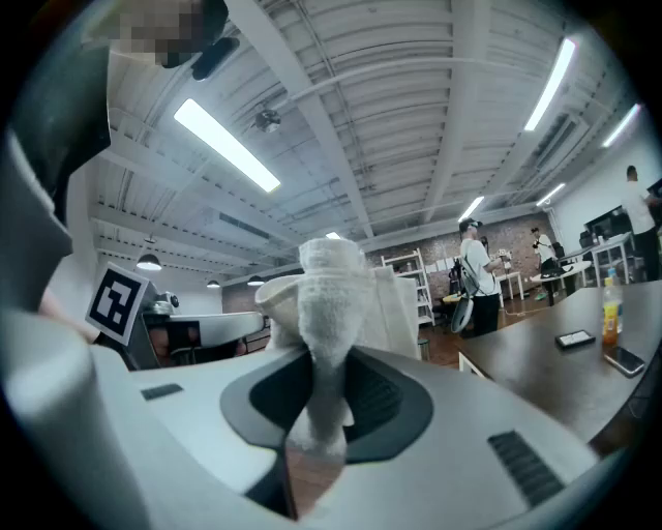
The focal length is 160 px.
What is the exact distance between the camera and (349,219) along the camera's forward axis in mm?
3986

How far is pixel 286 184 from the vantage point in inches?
94.46

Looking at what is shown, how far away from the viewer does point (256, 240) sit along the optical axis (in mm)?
3478

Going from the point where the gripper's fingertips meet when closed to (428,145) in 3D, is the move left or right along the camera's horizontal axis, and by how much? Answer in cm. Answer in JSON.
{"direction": "right", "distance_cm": 149.5}

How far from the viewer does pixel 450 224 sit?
415.9 centimetres

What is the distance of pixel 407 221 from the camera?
4432 mm

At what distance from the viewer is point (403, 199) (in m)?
3.33

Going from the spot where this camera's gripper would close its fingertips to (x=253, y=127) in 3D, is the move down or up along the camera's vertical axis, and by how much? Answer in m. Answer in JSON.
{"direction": "up", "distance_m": 1.599}

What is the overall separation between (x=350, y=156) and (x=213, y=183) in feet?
7.08

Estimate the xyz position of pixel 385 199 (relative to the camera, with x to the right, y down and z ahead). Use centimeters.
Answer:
(119.6, -141.6, 325.4)

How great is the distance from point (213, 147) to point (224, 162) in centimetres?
90.7

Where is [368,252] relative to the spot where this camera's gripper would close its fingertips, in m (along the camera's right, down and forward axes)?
(1.208, -0.393, 4.884)

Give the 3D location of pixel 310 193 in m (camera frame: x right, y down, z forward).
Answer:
(-0.388, -1.282, 2.727)

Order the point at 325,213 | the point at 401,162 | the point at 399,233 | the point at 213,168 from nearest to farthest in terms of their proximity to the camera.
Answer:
the point at 213,168 → the point at 401,162 → the point at 325,213 → the point at 399,233

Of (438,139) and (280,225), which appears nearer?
(438,139)

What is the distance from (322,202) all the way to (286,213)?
841 millimetres

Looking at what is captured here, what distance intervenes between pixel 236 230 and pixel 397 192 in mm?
3470

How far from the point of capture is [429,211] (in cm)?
347.6

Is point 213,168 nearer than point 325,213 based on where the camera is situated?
Yes

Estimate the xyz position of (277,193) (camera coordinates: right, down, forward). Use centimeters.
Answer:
(-96.0, -123.2, 255.6)

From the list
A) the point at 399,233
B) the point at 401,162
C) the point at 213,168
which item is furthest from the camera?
the point at 399,233

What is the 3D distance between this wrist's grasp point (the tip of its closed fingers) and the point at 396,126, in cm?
247.9

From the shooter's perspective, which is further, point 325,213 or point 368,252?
point 368,252

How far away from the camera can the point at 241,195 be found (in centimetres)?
238.2

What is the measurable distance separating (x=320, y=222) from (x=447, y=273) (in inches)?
156.37

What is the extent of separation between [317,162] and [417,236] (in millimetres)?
3816

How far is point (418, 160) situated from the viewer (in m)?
2.17
